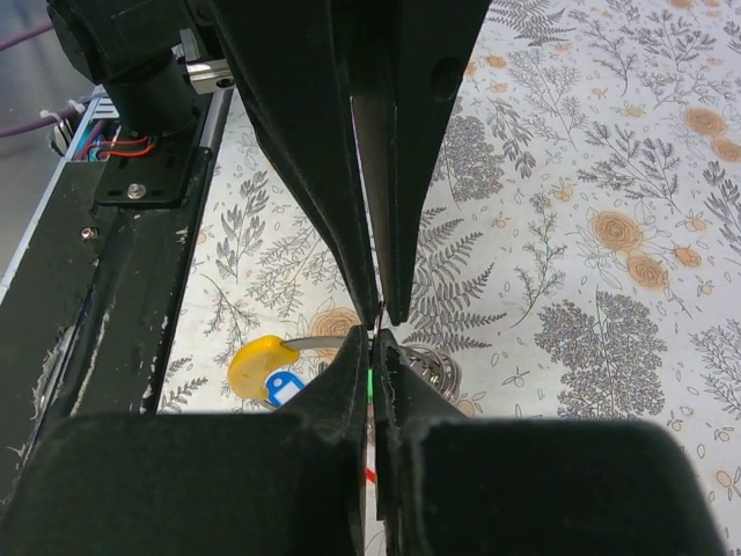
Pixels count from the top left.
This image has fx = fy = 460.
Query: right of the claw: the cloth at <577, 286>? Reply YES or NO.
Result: YES
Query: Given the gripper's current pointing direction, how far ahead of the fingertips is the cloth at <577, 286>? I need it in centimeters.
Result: 13.2 centimeters
